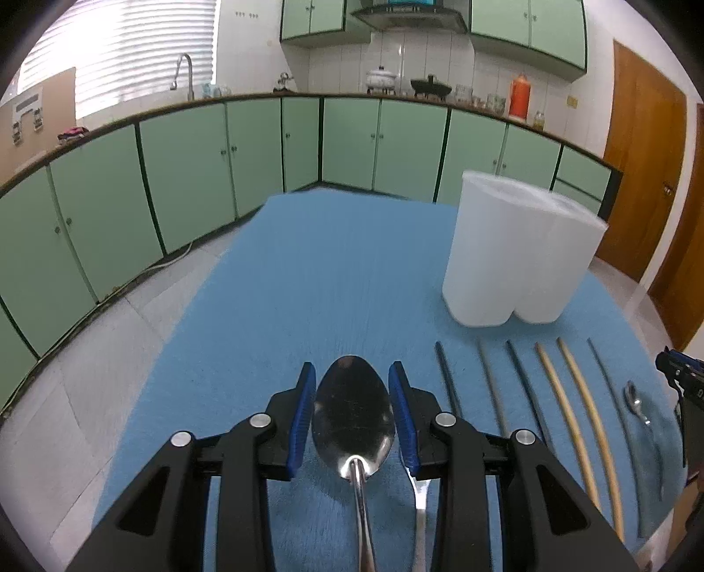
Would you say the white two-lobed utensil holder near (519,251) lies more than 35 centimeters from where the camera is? No
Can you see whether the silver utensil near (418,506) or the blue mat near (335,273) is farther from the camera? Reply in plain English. In terms of distance to the camera, between the silver utensil near (418,506) and the blue mat near (335,273) the larger belongs to the blue mat.
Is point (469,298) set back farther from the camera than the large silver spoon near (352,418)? Yes
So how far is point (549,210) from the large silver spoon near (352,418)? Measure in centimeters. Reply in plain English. Straight-line distance, point (549,210) to the large silver spoon near (352,418): 19.1 centimeters.
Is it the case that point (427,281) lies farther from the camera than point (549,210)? Yes
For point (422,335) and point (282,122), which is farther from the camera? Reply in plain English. Looking at point (422,335) and point (282,122), the one further back is point (282,122).
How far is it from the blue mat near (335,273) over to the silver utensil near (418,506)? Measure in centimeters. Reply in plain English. The distance separating the blue mat near (335,273) and the silver utensil near (418,506) is roughly 22.1 centimeters.
